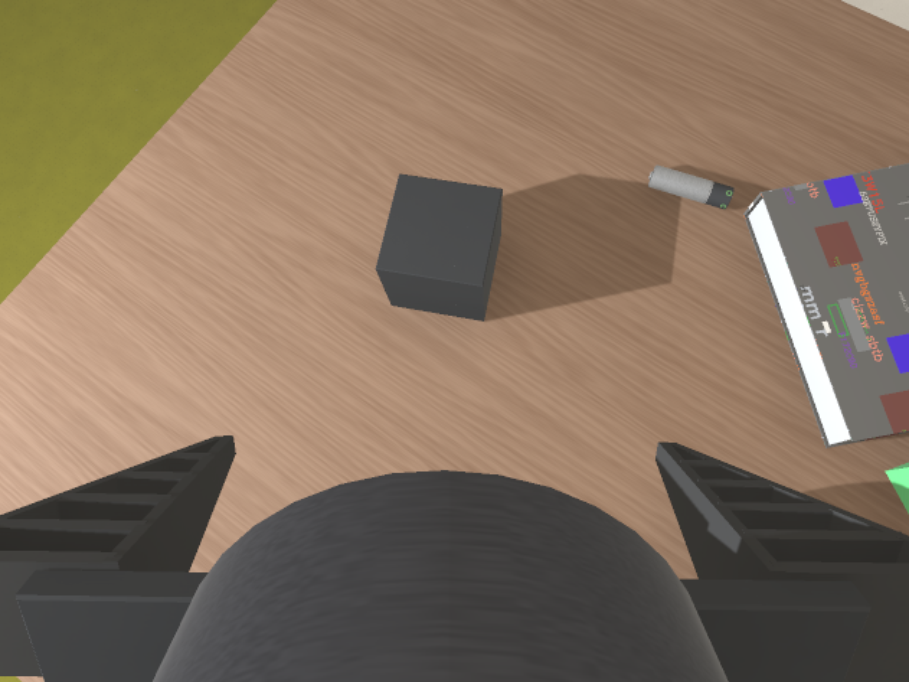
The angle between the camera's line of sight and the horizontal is 73 deg.
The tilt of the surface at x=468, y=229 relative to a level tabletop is 0 deg.
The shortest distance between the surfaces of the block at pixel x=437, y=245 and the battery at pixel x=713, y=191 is 3.9 inches.
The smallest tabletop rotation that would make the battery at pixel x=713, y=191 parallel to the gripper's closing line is 21 deg.
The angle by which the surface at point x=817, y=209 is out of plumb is 90 deg.
